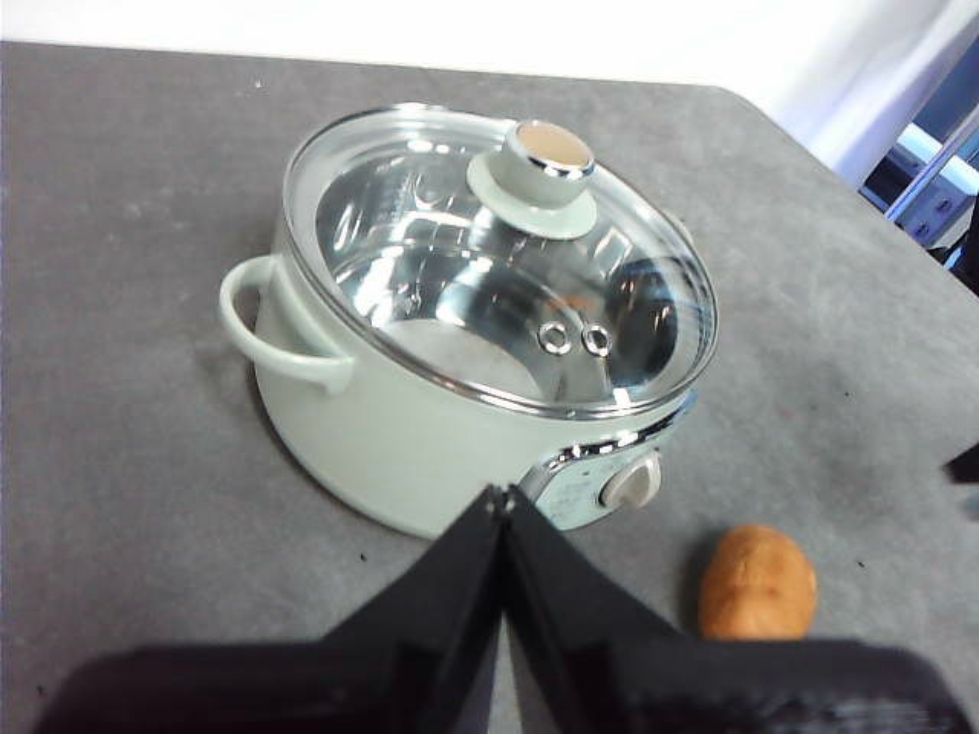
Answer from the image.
Question: To nudge the potato with the gripper, which way should the gripper head, right or left, from the camera's view?
Answer: right

Question: If the left and right halves of the photo were swapped, would the potato end up in the right half?
Answer: no

